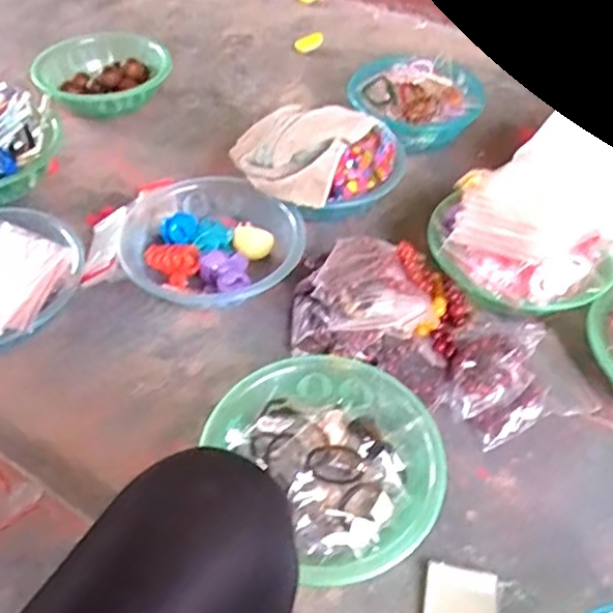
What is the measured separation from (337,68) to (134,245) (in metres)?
0.608

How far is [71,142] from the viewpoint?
3.492 feet

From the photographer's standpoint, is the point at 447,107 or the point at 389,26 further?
the point at 389,26

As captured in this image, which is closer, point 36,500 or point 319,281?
point 319,281

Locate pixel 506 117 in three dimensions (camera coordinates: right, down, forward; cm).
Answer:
(35.0, -33.0, 112.4)

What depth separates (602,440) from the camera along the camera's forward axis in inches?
28.77

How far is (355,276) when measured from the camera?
0.752 metres

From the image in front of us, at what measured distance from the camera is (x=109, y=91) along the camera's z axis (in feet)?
3.621

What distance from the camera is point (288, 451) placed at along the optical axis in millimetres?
651

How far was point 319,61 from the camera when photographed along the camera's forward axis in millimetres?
1267

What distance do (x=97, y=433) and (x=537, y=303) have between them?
1.764 ft

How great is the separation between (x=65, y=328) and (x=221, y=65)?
0.665 meters

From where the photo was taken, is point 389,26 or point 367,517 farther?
point 389,26

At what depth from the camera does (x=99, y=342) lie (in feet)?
2.671

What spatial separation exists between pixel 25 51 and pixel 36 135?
0.423 metres

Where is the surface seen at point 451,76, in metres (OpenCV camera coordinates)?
(0.253, -0.401, 1.120)

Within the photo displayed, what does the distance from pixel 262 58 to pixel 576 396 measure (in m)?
0.888

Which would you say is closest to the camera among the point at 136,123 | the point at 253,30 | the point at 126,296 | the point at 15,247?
the point at 15,247

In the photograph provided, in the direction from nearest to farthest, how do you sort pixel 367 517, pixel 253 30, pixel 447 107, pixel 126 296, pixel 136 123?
pixel 367 517 → pixel 126 296 → pixel 447 107 → pixel 136 123 → pixel 253 30

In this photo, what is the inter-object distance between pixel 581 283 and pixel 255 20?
0.978 m

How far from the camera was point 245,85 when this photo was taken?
1.190 m

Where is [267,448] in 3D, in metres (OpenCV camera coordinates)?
(-0.040, 0.145, 0.657)

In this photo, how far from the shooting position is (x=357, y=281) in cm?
75.0
